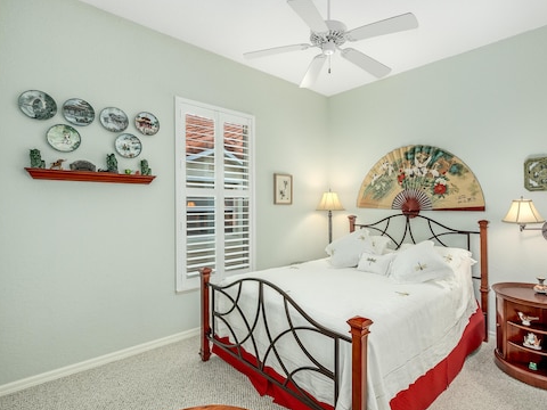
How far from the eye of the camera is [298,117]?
4496 millimetres

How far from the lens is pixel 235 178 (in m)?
3.85

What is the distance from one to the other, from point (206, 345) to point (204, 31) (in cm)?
296

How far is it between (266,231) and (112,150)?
1.95m

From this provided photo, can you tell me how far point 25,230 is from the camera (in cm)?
260

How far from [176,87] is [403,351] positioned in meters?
3.13

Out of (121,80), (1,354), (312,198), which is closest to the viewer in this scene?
(1,354)

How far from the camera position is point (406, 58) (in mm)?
3536

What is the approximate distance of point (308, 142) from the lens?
460 centimetres

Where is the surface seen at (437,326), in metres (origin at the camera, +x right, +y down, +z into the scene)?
(1.20, 0.89, 2.26)

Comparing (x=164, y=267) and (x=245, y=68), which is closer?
(x=164, y=267)

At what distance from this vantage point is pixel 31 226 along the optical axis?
2619mm

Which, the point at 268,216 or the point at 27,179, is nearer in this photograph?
the point at 27,179

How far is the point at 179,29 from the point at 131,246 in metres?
2.13

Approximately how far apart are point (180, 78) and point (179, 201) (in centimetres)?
127

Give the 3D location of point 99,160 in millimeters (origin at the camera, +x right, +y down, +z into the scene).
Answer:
(-1492, -389, 2914)

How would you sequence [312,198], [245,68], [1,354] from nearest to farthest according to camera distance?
[1,354], [245,68], [312,198]

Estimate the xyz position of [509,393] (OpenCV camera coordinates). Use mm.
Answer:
(1750, 1395, 2247)

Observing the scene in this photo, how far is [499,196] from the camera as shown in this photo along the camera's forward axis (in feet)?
10.2

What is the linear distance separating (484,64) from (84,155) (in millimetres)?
3942

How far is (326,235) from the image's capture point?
486 centimetres

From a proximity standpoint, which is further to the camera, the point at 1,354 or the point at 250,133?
the point at 250,133

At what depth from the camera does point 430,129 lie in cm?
365
